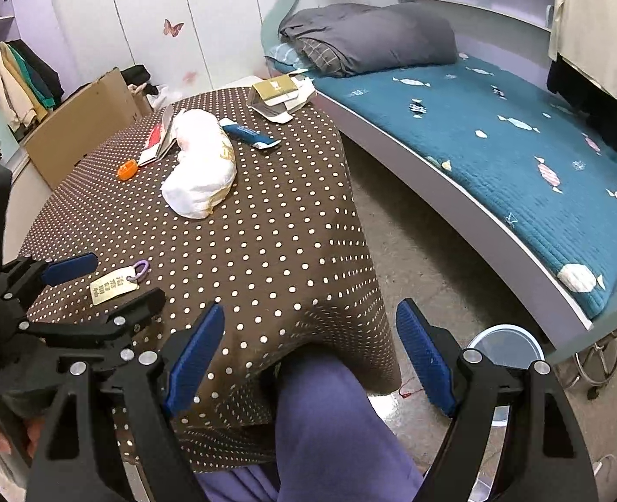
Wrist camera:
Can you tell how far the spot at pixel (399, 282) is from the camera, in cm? About 90 cm from the camera.
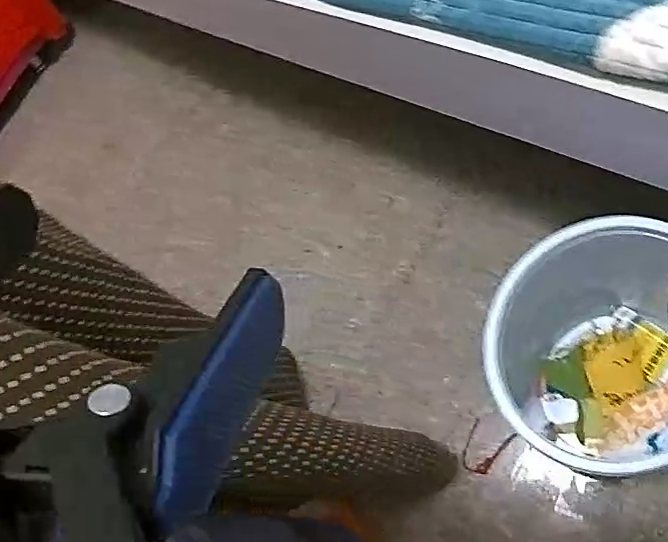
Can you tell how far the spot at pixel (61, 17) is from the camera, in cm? About 144 cm from the camera.
